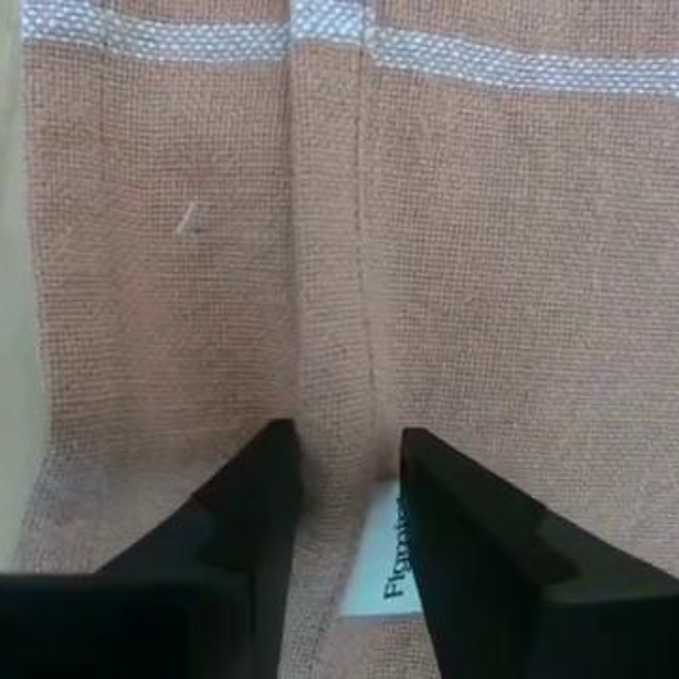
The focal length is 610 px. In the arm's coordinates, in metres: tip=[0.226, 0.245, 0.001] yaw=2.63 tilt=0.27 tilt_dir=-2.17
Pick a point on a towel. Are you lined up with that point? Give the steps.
Towel: pixel (351, 404)
Spot straight below the gripper: (349, 445)
Error right in the image: about 0.001 m
Error up in the image: about 0.007 m
Image right, in the arm's axes = (cos(yaw), sin(yaw)) = (cos(2.63), sin(2.63)) = (-0.872, 0.490)
Image up, in the arm's axes = (-sin(yaw), cos(yaw)) = (-0.490, -0.872)
Move = error right * image right + error up * image up = 0.001 * (-0.872, 0.490) + 0.007 * (-0.490, -0.872) = (-0.004, -0.006) m
New position = tip + move = (0.226, 0.245) + (-0.004, -0.006) = (0.222, 0.239) m
Distance to move = sqrt((-0.004)^2 + (-0.006)^2) = 0.007 m
Lined up (within 0.02 m)? 0.007 < 0.02, so yes
